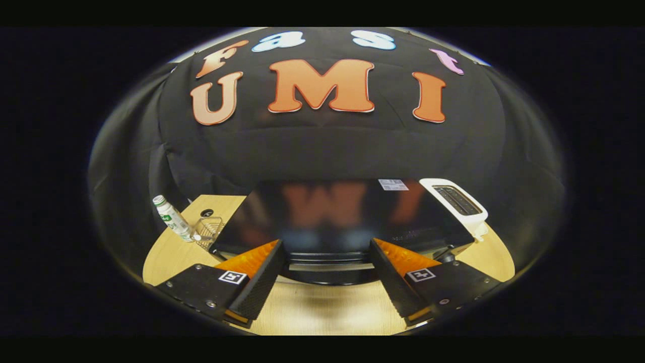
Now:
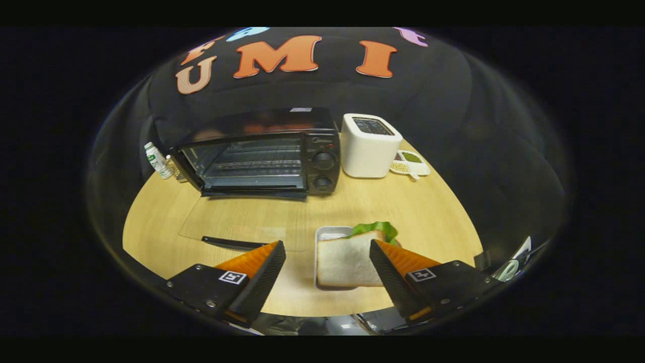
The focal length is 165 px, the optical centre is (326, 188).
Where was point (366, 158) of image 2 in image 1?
hidden
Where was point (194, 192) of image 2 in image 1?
hidden
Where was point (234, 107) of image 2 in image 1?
[271, 155]
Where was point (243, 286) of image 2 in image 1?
on the gripper
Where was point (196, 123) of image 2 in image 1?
[220, 168]
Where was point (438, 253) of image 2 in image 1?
out of view
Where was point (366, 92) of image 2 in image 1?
[420, 142]
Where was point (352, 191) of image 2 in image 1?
hidden
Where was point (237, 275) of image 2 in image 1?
on the gripper
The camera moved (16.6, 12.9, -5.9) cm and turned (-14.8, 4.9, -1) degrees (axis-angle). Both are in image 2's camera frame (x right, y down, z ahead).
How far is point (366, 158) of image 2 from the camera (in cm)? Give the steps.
Same point in image 1: hidden, so can't triangulate
Estimated depth ≈ 39.2 cm
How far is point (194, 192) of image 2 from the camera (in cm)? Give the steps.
Same point in image 1: hidden, so can't triangulate
Estimated depth ≈ 37.5 cm
